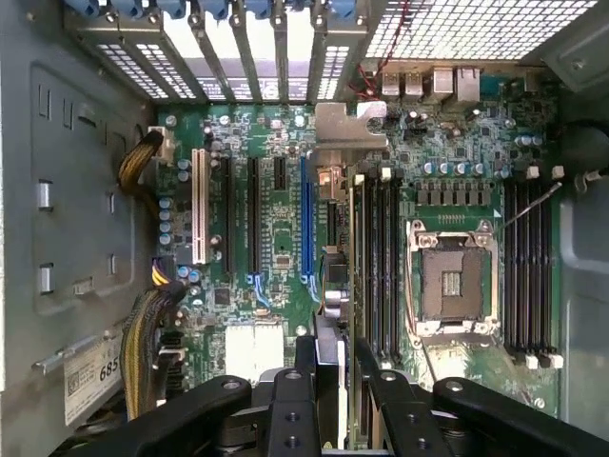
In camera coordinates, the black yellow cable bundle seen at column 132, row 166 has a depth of 223 mm.
